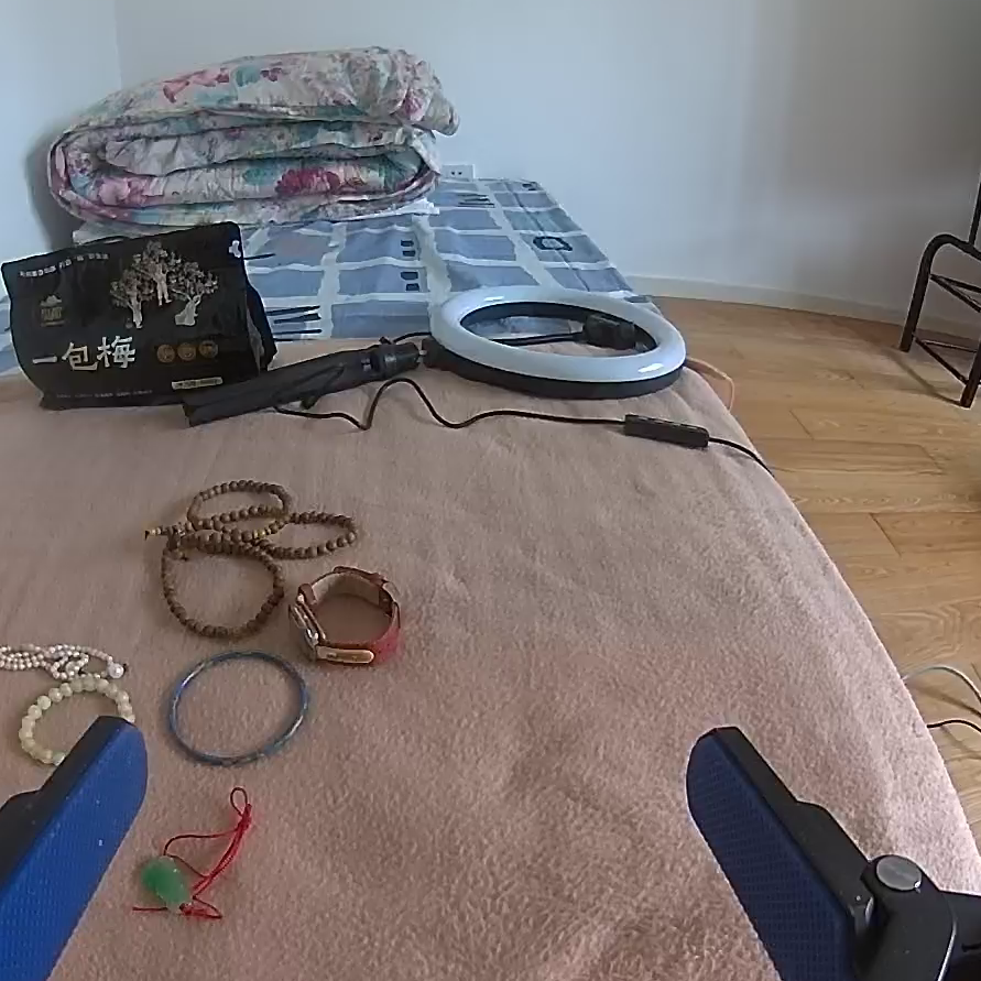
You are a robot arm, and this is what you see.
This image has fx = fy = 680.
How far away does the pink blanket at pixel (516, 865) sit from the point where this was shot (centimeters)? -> About 25.6 centimeters
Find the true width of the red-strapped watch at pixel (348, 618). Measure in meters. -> About 0.060 meters
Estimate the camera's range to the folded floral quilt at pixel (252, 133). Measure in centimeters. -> About 103.9 centimeters
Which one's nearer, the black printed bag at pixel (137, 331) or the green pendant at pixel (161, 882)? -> The green pendant
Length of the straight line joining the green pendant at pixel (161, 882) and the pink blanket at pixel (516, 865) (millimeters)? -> About 151 millimeters
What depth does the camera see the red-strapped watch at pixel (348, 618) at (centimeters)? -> About 37.0 centimeters
